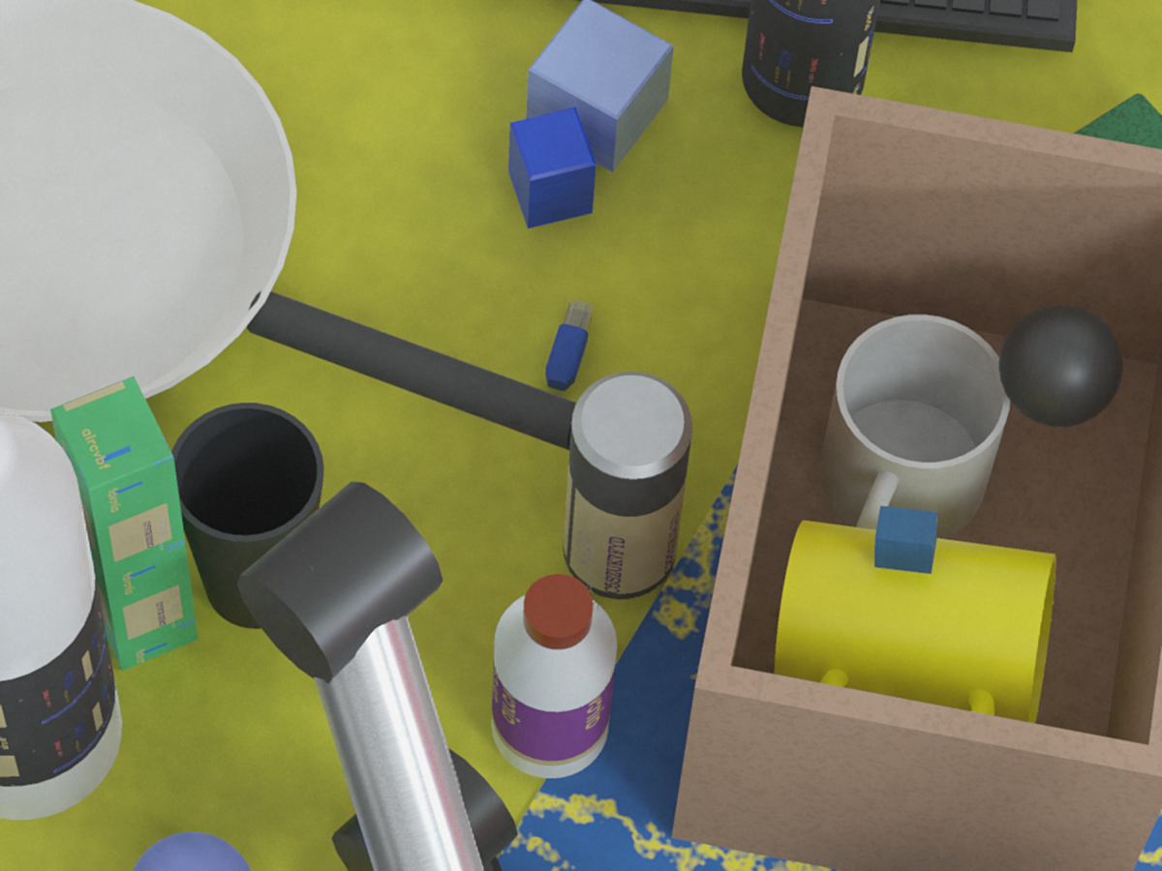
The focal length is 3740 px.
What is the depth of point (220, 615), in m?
1.732
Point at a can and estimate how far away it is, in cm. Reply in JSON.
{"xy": [626, 484], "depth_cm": 163.3}
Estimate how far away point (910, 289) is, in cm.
179.1
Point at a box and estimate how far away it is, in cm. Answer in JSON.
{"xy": [130, 520], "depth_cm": 159.3}
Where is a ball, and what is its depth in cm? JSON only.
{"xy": [1060, 366], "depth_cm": 166.4}
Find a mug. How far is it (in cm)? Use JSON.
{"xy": [915, 416], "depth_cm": 178.6}
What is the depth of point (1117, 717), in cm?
168.1
